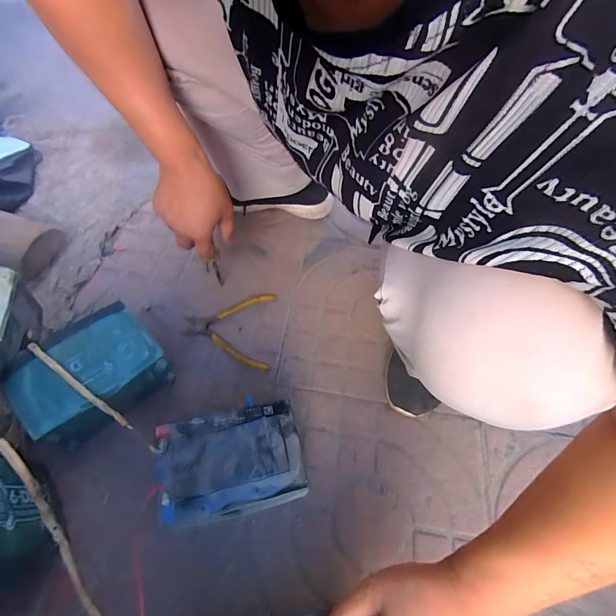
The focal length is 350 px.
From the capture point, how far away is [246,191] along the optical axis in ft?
2.143

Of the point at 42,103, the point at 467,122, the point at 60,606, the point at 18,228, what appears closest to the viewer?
the point at 467,122

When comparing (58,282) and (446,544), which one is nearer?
(446,544)

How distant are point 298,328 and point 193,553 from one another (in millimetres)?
327

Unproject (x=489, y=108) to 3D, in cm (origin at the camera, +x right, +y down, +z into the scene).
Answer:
(6.8, -7.5, 13.4)

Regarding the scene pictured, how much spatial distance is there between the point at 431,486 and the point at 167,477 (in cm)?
32.5

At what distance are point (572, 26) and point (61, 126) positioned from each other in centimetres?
94.2

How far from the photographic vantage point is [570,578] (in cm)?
24.1

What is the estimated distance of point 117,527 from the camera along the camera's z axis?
1.358 ft

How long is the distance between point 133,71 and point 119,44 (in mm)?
22

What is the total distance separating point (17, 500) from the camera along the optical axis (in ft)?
1.126

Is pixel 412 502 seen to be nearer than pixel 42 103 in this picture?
Yes

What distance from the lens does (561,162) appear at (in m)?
0.120

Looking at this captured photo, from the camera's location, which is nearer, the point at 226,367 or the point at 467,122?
the point at 467,122

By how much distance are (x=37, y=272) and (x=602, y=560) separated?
72.5 centimetres

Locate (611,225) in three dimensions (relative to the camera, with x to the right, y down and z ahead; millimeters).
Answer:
(100, -27, 119)

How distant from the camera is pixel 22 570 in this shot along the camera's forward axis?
38.8cm

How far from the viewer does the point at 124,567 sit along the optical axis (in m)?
0.394

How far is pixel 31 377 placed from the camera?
15.39 inches

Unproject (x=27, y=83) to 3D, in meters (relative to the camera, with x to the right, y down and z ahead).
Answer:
(-0.656, -0.525, 0.812)

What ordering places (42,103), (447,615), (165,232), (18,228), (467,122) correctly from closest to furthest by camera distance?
1. (467,122)
2. (447,615)
3. (18,228)
4. (165,232)
5. (42,103)

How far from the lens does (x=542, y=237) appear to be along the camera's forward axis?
0.139 metres

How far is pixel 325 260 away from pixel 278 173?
17.1 centimetres
